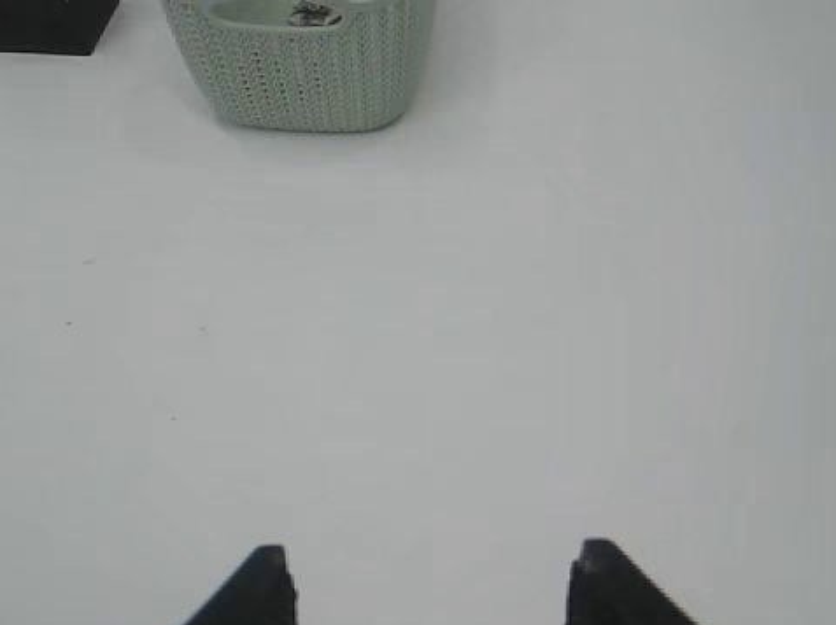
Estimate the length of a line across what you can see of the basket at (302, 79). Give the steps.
Real span ≈ 13.3 cm
Edge pixels: (188, 66), (421, 66)
Span in pixels = 421 - 188 = 233 px
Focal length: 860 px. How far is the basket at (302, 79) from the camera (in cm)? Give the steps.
Depth = focal length * real span / span in pixels = 860 * 13.3 / 233 = 49.1 cm
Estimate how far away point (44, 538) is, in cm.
36.4
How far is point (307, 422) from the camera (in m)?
0.399
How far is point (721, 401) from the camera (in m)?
0.405
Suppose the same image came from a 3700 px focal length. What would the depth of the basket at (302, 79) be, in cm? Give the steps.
Depth = focal length * real span / span in pixels = 3700 * 13.3 / 233 = 211.2 cm
